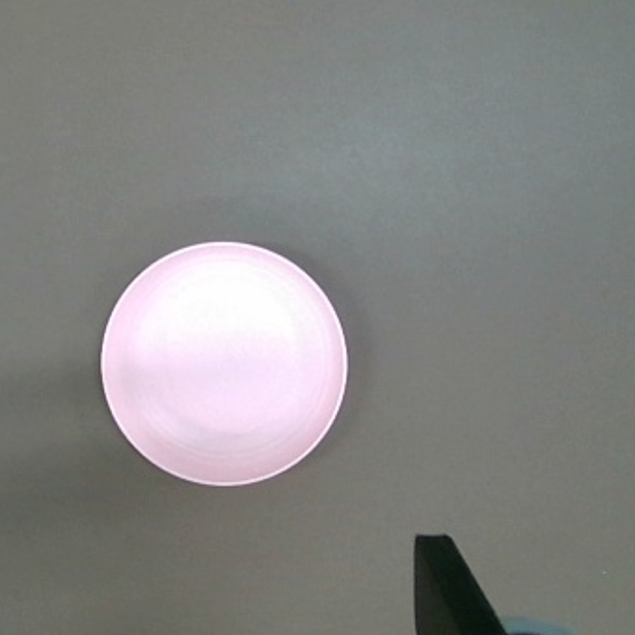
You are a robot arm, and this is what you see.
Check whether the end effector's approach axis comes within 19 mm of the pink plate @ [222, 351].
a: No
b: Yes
a
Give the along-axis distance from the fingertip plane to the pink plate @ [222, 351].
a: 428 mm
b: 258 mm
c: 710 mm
a
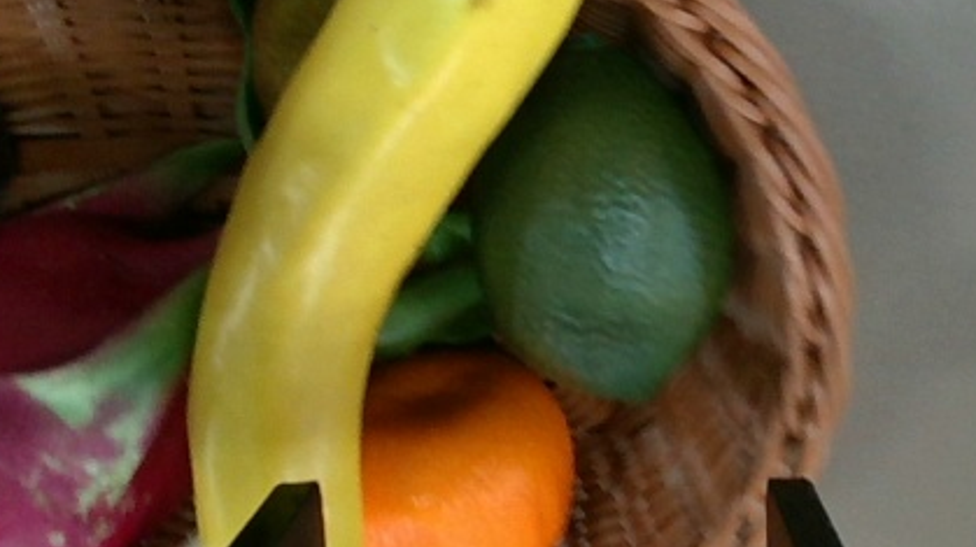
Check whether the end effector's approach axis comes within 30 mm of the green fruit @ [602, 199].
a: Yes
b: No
b
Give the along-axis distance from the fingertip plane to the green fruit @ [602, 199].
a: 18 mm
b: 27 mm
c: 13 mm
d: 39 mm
d
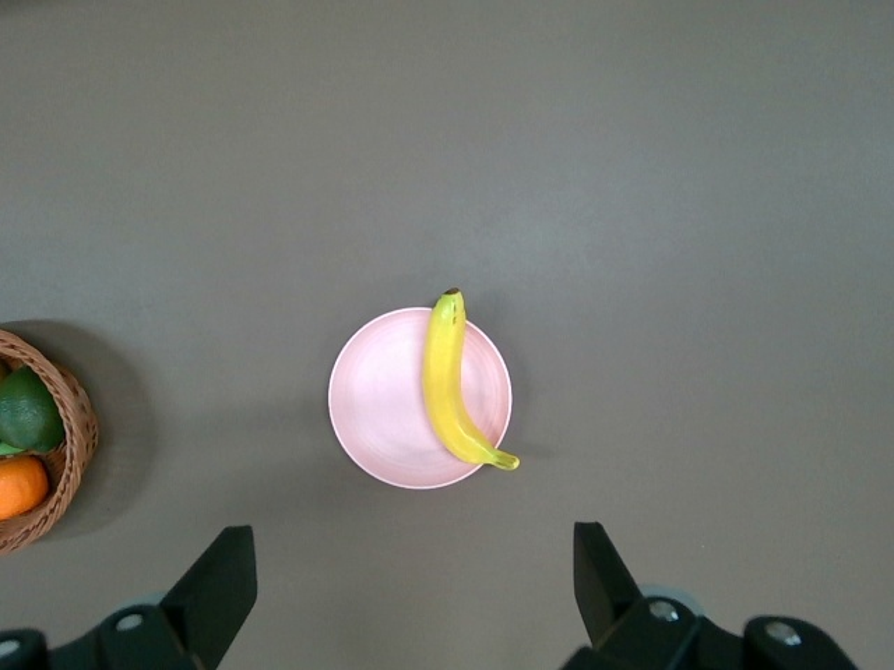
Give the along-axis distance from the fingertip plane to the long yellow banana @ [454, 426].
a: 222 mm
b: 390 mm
b
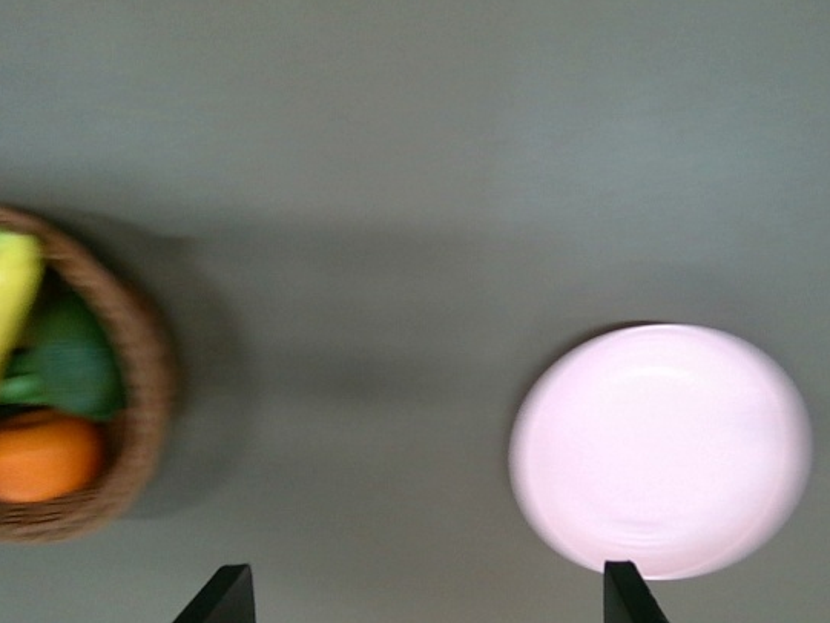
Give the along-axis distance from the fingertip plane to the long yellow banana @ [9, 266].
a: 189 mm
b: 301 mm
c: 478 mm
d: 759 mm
a
